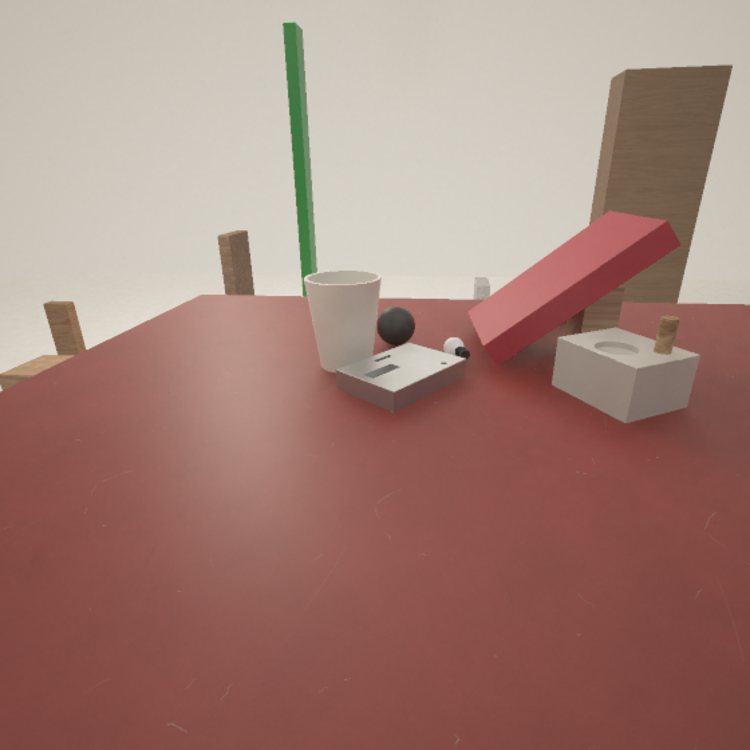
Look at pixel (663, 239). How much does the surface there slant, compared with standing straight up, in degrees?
0
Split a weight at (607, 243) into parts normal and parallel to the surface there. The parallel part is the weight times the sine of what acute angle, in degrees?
38
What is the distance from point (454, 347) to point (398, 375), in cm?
10.0
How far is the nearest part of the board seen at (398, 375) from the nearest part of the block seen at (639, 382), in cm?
7.7
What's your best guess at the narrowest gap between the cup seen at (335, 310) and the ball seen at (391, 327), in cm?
2.9
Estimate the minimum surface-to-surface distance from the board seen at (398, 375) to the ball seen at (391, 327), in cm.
2.9
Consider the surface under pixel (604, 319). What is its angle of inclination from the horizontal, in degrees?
90
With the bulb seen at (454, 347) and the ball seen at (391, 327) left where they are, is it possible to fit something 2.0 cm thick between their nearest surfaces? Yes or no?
Yes
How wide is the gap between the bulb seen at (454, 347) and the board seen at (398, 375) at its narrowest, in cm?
1.9
